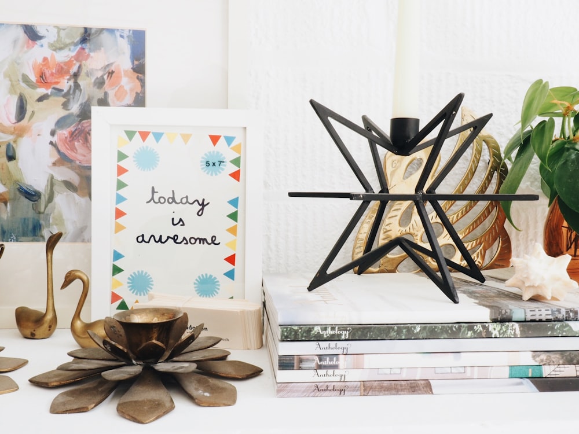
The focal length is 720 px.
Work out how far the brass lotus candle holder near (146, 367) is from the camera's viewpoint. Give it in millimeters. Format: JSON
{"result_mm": 518}

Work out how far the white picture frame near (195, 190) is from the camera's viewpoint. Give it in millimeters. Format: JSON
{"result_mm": 644}

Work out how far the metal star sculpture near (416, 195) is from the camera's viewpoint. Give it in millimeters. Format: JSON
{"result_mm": 554}

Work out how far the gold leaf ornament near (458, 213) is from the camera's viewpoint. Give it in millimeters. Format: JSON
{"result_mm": 671}

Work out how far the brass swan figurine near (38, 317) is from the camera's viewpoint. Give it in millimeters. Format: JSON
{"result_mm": 611}

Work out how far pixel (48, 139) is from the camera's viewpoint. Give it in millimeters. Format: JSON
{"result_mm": 650}

